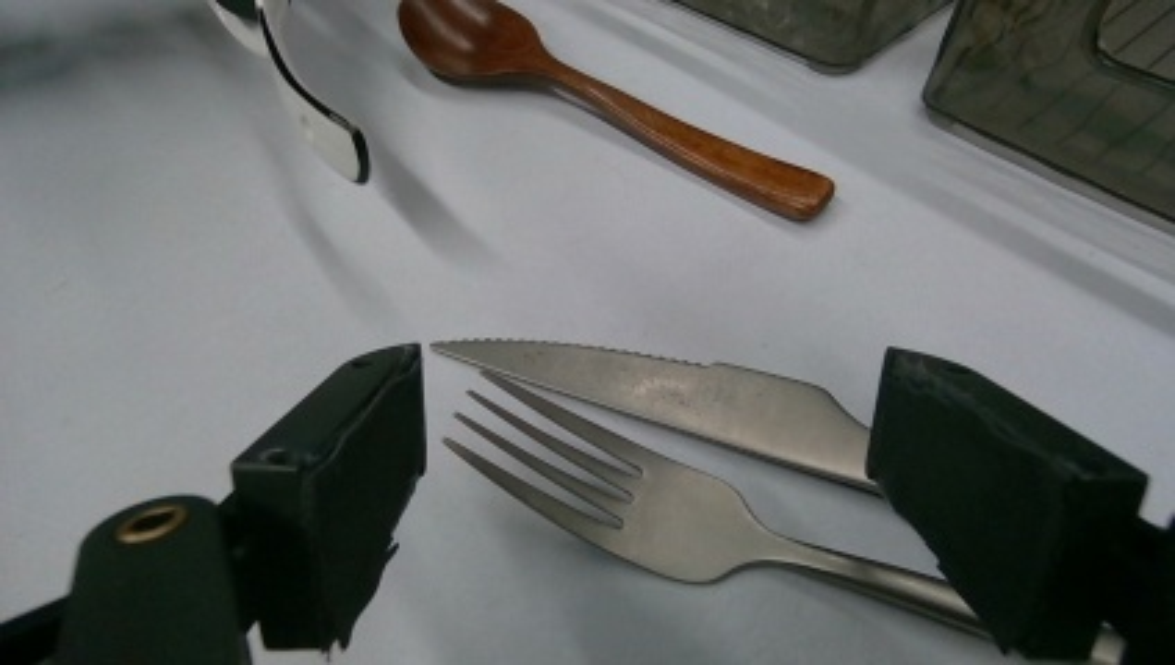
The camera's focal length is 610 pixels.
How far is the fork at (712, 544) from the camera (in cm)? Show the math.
Physical size ≈ 1.9 cm
Endpoints: (695, 582), (736, 494)
Size in pixels = √((736 - 695)² + (582 - 494)²) = 97 px
Distance from the camera = focal length × physical size / size in pixels = 610 × 1.9 / 97 = 11.9 cm
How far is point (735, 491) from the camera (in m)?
0.124
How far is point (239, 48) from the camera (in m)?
0.270
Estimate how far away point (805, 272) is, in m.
0.155
